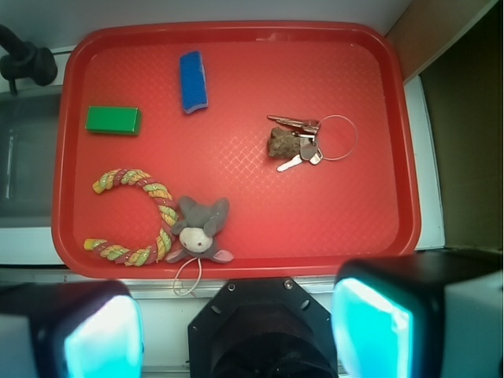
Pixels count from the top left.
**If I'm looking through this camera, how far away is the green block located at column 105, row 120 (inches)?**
It's 11.5 inches away.

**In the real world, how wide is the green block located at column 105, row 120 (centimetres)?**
About 3.1 centimetres, judging by the image.

